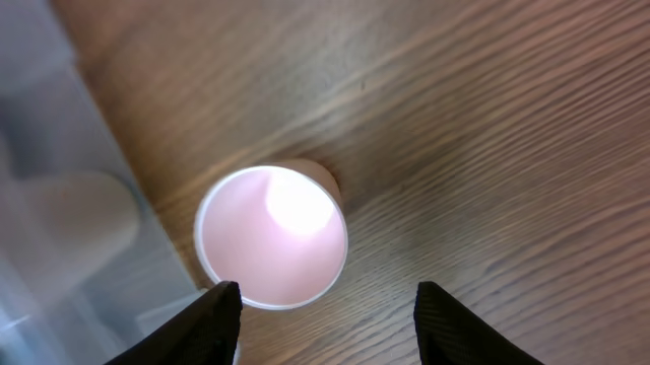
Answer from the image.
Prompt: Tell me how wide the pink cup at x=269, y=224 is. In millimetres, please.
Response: Somewhere near 78 millimetres.

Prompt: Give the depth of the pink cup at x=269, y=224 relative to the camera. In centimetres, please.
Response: I'd estimate 23.0 centimetres.

